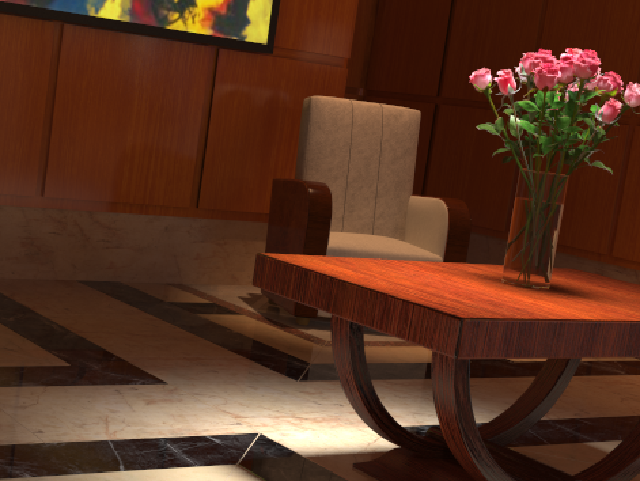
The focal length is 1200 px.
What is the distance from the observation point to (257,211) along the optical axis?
586 centimetres

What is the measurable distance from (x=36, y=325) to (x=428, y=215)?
1890 mm

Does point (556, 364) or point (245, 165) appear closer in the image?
point (556, 364)

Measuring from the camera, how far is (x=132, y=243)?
5506mm

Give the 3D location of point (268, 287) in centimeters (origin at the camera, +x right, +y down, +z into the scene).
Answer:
(-13, 11, 294)

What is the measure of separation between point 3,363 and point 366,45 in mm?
5715

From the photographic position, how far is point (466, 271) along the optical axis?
128 inches

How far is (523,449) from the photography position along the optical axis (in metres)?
3.62

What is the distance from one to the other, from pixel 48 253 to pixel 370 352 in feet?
5.05

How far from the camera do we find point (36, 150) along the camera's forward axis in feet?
16.7

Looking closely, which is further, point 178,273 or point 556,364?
point 178,273

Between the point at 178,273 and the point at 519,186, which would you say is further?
the point at 178,273

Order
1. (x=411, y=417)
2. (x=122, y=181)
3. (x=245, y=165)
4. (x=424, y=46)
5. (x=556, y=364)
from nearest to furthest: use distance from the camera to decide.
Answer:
(x=556, y=364) → (x=411, y=417) → (x=122, y=181) → (x=245, y=165) → (x=424, y=46)

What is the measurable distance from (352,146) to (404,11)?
3445 millimetres

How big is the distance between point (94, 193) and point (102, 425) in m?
2.30

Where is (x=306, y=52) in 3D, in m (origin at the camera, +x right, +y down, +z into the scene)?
(-0.07, -0.92, 5.90)

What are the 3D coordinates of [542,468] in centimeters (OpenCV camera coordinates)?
(54, 56, 303)

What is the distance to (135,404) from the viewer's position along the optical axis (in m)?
3.43

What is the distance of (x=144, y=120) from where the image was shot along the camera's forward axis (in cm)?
540

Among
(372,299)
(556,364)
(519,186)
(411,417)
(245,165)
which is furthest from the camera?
(245,165)

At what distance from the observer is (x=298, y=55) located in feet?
19.3

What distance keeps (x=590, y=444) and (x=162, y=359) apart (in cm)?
140

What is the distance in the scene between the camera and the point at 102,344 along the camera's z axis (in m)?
4.14
